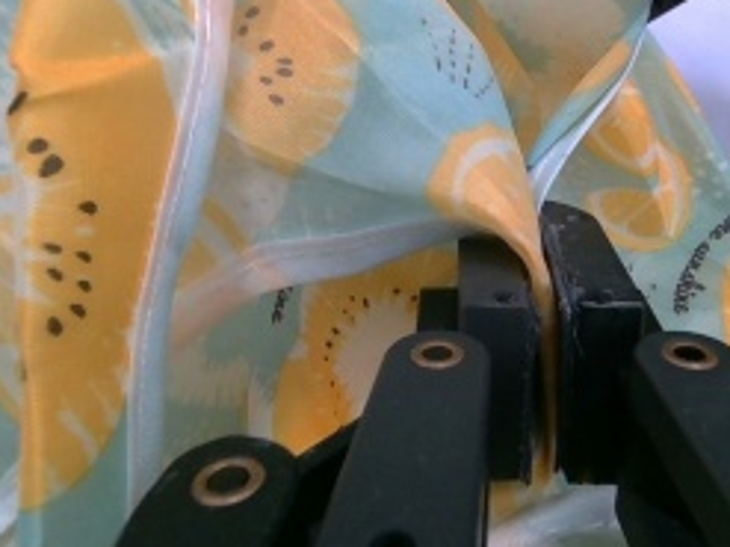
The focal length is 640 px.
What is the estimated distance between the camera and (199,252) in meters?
0.106

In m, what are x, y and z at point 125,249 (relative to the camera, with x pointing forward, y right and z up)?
(0.093, -0.032, 0.003)

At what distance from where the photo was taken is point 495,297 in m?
0.084

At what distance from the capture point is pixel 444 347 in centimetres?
7.8

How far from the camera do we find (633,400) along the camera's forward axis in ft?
0.239

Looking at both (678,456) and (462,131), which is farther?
(462,131)

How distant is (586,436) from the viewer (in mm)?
83

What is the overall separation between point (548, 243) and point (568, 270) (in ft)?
0.047

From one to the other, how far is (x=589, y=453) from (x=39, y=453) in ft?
0.236

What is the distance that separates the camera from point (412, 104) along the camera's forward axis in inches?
4.02

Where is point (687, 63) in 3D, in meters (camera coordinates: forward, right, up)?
(0.357, 0.193, 0.126)

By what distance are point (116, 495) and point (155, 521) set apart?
3.9 centimetres

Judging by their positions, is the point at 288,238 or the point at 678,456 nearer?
the point at 678,456

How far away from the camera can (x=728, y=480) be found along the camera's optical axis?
0.173ft

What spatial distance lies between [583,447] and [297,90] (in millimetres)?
68

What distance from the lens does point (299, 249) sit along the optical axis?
0.358 feet

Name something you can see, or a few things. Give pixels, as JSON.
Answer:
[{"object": "cloth", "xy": [202, 187]}]

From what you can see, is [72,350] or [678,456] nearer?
[678,456]
